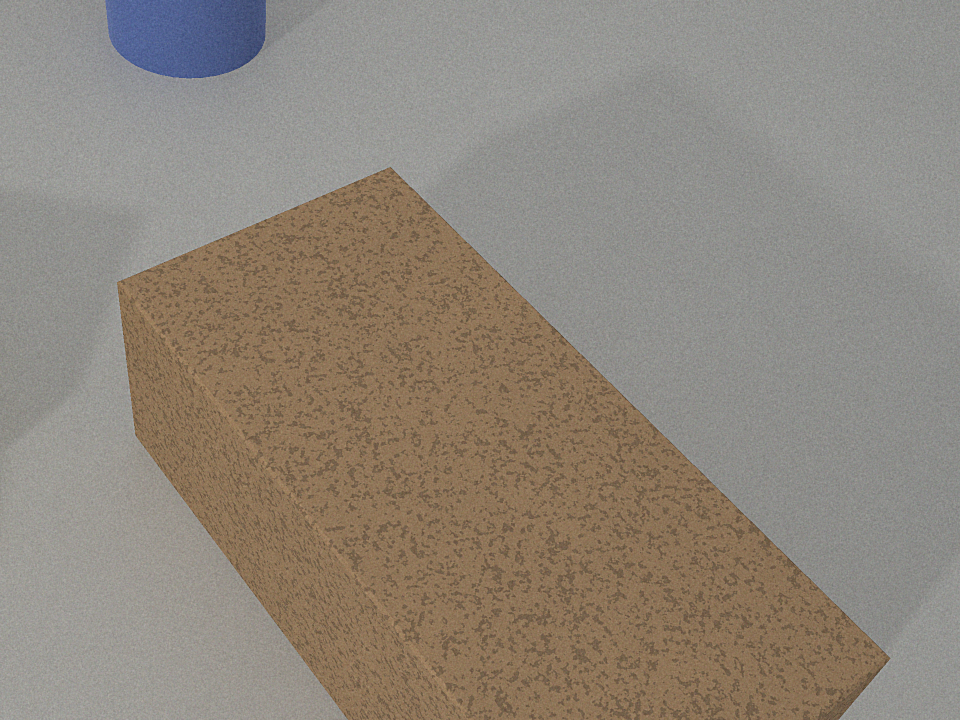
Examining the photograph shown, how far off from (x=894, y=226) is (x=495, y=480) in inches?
9.85

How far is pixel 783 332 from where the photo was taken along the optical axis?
42.8 cm

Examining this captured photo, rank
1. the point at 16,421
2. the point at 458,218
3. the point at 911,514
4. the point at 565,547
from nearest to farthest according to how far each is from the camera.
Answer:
the point at 565,547 → the point at 16,421 → the point at 911,514 → the point at 458,218

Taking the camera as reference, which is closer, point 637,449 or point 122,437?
point 637,449

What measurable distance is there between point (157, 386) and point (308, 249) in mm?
53

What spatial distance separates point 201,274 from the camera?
0.318 meters

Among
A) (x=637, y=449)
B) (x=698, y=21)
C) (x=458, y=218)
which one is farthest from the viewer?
(x=698, y=21)

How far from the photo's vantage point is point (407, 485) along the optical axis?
286mm

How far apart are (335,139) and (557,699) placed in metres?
0.262

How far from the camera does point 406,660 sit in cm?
26.5

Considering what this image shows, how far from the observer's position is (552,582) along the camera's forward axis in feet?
0.901

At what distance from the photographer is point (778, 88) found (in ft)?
1.700

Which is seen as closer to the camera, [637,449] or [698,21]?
[637,449]

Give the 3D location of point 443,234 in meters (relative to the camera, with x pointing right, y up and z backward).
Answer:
(-0.010, 0.034, -0.340)

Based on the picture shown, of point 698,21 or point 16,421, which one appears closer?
point 16,421

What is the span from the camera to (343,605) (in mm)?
282

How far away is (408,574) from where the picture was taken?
0.889ft

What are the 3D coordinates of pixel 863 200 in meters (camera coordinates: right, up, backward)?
(0.147, 0.061, -0.479)

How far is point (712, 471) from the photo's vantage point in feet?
1.263

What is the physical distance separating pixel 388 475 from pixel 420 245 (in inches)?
2.98

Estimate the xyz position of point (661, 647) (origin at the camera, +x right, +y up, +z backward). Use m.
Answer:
(0.039, -0.062, -0.268)

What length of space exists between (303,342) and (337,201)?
0.052 m

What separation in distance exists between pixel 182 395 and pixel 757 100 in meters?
0.297
